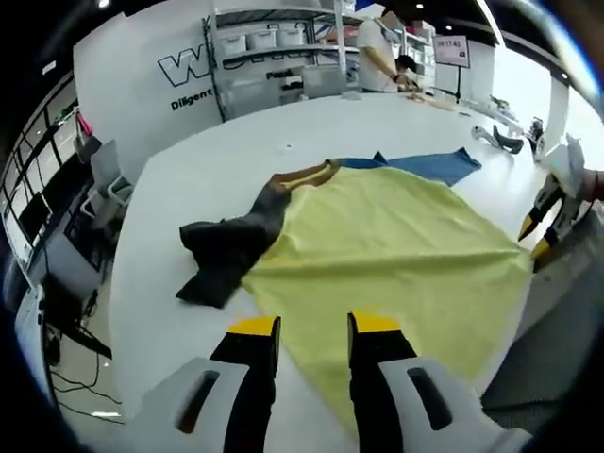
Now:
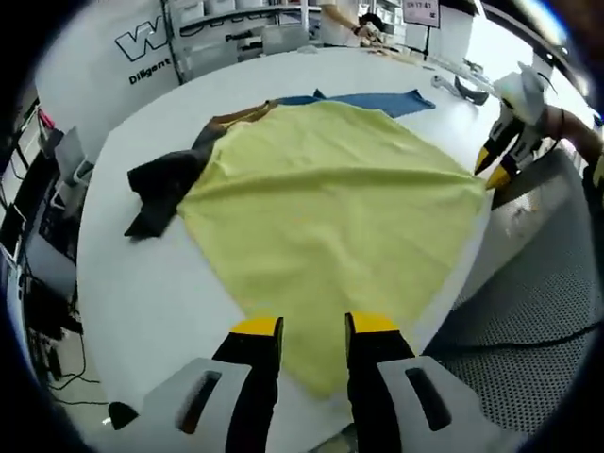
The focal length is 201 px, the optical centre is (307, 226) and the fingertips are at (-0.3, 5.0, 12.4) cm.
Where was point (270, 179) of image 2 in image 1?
[347, 264]
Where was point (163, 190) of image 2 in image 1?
[225, 257]
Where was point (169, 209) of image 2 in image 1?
[232, 280]
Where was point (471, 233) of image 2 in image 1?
[514, 308]
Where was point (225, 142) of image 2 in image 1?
[294, 212]
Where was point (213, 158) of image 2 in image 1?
[283, 230]
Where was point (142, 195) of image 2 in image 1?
[196, 256]
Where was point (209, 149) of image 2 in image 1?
[280, 222]
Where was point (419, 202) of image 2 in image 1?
[476, 284]
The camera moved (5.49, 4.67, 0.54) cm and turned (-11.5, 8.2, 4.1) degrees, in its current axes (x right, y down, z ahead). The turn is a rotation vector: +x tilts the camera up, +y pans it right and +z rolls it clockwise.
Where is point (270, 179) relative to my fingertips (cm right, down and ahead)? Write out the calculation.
In image 1: (347, 264)
Lens distortion: small
Without the rotation = (347, 264) rotated by (11.5, -8.2, -4.1) degrees = (318, 221)
Shift in x = 318 - 270 = 48 px
Pixels from centre = 318 - 307 = 11 px
Depth = (focal length · move right - pixels from centre · move ahead) / shift = (201 · 5.49 - 11 · 0.54) / 48 = (1103.49 - 5.94) / 48 = 1097.55 / 48 = 22.9 cm
Right of the camera ≈ -4.3 cm
Down from the camera ≈ -5.4 cm
From the fingertips = (right, down, depth) - fingertips = (-4.3, -5.4, 22.9) - (-0.3, 5.0, 12.4) = (-4.0, -10.4, 10.5) cm
Would closing now pinch that exact spot? no
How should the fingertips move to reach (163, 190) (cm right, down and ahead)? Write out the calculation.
In image 1: (225, 257)
Lens distortion: too large to triangulate
Depth ≈ 18.9 cm
Right of the camera ≈ -16.8 cm
Down from the camera ≈ -4.2 cm
From the fingertips = (right, down, depth) - fingertips = (-16.8, -4.2, 18.9) - (-0.3, 5.0, 12.4) = (-16.5, -9.2, 6.5) cm
Would closing now pinch that exact spot? no
